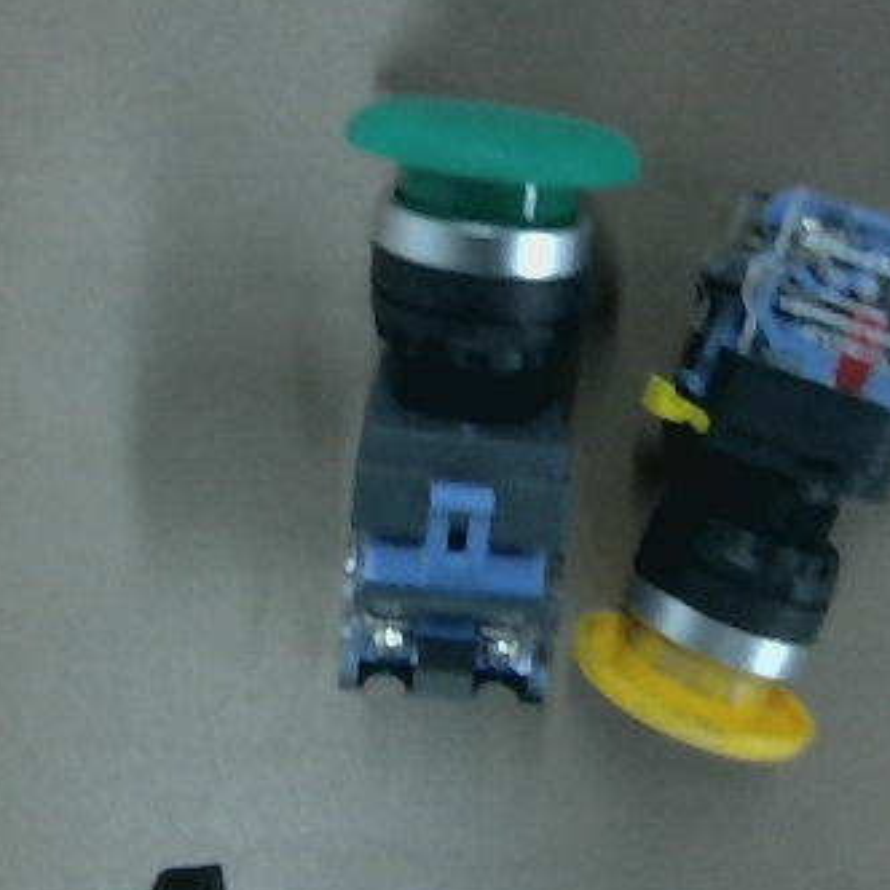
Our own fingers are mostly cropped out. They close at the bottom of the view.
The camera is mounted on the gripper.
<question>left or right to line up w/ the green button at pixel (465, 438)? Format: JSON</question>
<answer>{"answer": "left"}</answer>
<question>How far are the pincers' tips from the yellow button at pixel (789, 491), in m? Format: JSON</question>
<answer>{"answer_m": 0.067}</answer>
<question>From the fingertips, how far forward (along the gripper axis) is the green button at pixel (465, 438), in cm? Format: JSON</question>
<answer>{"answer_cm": 2.7}</answer>
